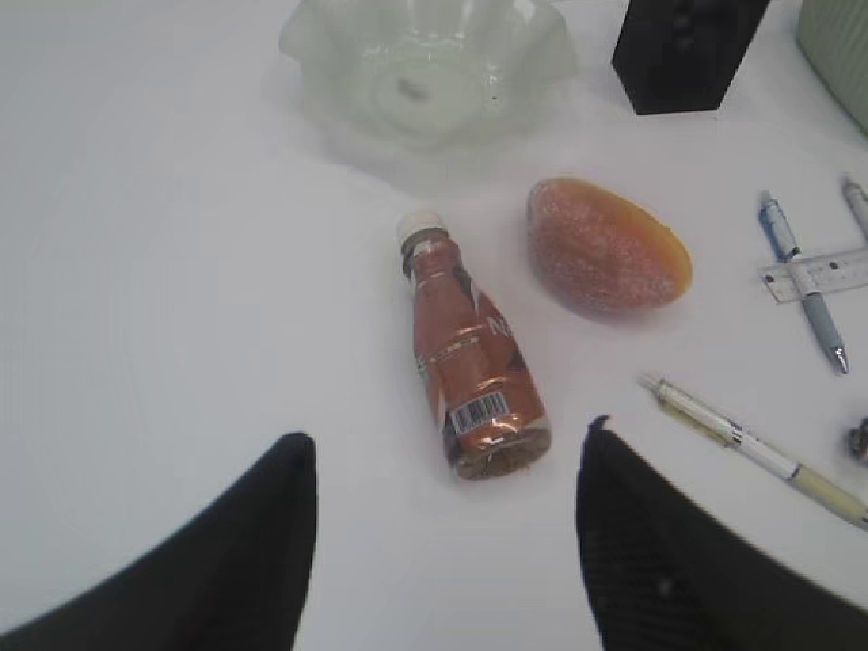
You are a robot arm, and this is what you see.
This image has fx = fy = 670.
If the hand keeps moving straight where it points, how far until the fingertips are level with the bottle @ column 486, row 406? 0.188m
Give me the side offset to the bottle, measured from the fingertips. 0.022m to the right
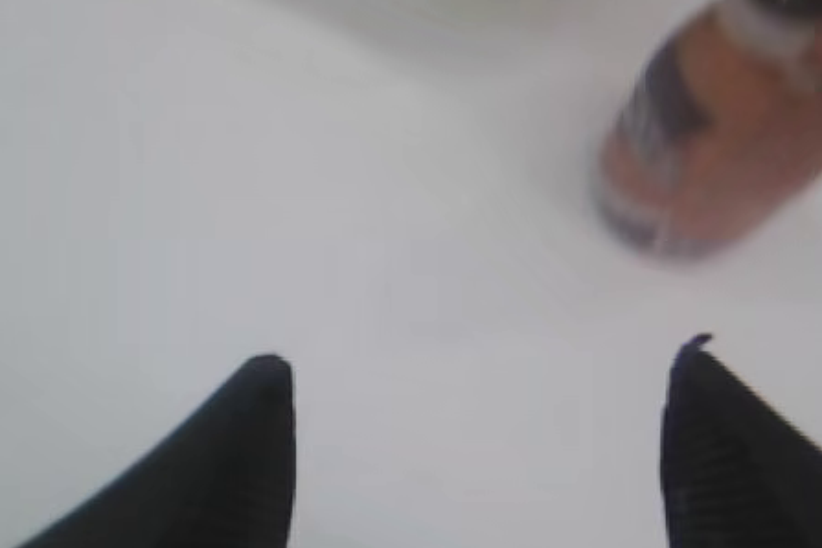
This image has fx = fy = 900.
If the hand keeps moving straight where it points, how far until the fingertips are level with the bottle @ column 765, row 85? 0.101m
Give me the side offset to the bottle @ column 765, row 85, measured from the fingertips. 0.067m to the right
